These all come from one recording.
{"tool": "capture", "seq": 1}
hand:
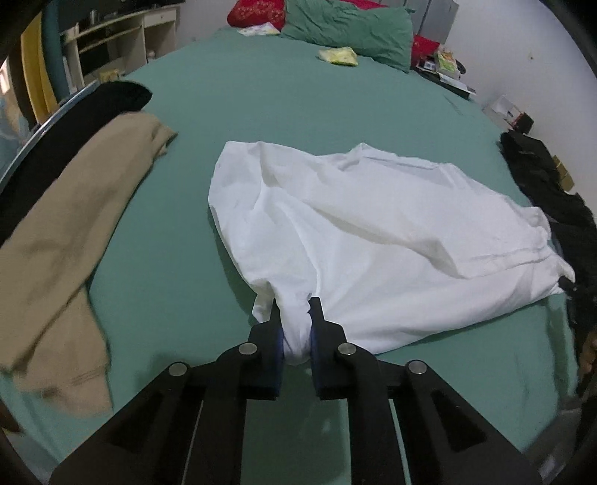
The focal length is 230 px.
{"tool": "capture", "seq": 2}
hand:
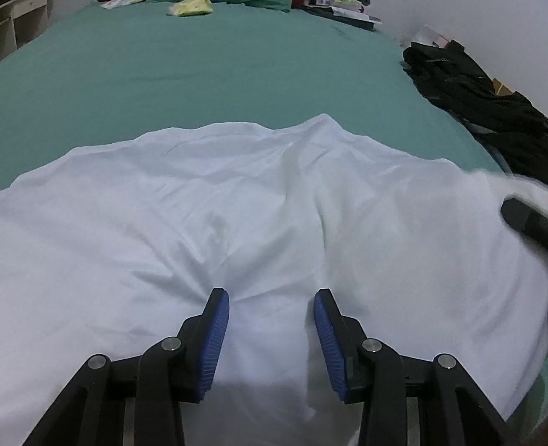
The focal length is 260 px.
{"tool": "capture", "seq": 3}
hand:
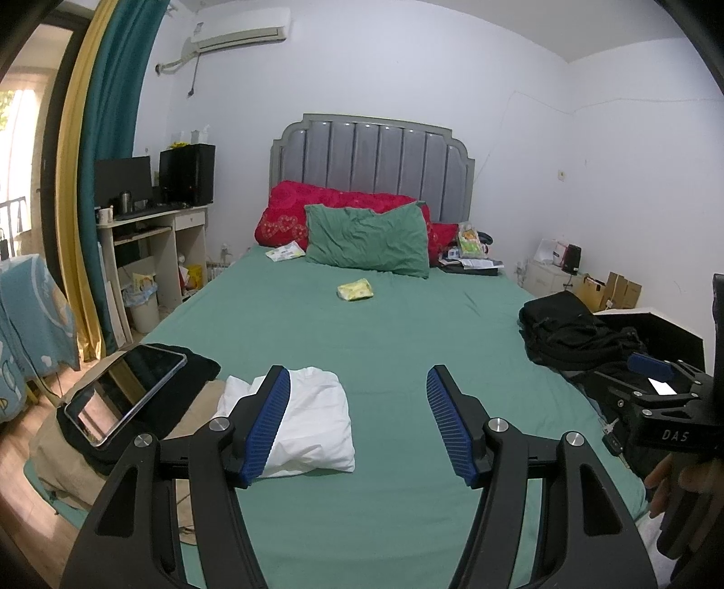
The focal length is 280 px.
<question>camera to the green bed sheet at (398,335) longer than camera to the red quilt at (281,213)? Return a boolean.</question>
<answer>false</answer>
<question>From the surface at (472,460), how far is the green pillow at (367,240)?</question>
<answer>about 1.312 m</answer>
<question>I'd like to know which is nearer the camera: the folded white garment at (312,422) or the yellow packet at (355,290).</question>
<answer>the folded white garment</answer>
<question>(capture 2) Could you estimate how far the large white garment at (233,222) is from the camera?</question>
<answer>about 0.140 m</answer>
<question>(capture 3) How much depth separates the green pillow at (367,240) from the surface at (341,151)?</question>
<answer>about 0.444 m</answer>
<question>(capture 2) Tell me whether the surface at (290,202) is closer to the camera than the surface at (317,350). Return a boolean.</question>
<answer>false</answer>
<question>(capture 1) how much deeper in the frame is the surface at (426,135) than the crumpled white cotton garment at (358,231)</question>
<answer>about 0.184 m</answer>
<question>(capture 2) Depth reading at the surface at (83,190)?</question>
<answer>about 0.136 m</answer>
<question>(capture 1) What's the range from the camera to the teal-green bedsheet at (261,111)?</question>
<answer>about 0.304 m</answer>
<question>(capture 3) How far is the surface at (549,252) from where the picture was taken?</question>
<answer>about 2.048 m</answer>
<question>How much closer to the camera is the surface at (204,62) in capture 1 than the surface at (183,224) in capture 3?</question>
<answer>1.131 m</answer>
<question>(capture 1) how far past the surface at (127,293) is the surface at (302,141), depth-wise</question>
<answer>about 0.126 m</answer>
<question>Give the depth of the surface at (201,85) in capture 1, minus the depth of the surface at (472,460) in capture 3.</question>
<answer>0.281 m</answer>
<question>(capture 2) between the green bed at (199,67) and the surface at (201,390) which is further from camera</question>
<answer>the green bed at (199,67)</answer>
